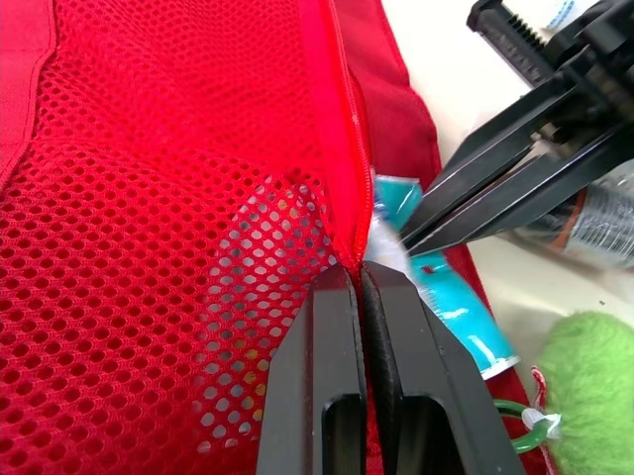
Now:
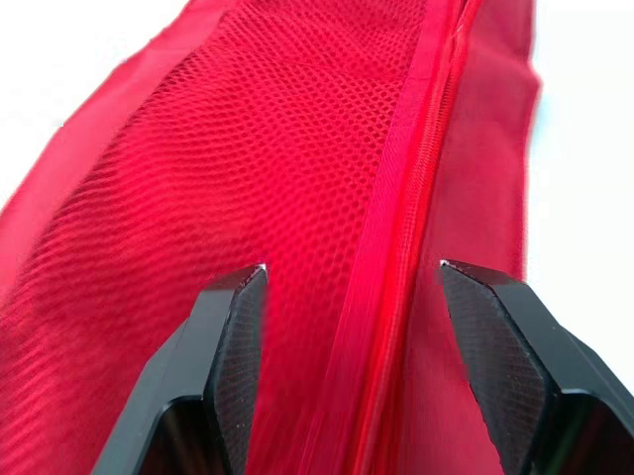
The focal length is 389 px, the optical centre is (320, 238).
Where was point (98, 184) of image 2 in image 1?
out of view
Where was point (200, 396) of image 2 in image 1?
on the gripper
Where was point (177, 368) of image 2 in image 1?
on the gripper
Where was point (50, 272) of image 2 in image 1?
out of view
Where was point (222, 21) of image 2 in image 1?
out of view
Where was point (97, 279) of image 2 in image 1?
out of view
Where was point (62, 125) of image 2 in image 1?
out of view
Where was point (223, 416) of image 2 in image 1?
on the gripper
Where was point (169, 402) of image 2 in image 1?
on the gripper
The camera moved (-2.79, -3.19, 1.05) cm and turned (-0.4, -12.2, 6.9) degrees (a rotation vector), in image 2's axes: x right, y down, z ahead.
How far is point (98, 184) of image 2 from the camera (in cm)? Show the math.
In image 1: out of view, so can't triangulate
Depth by eye ≈ 12.7 cm
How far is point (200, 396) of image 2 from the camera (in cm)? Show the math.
In image 1: it moves with the camera, so can't triangulate
Depth by eye ≈ 5.7 cm
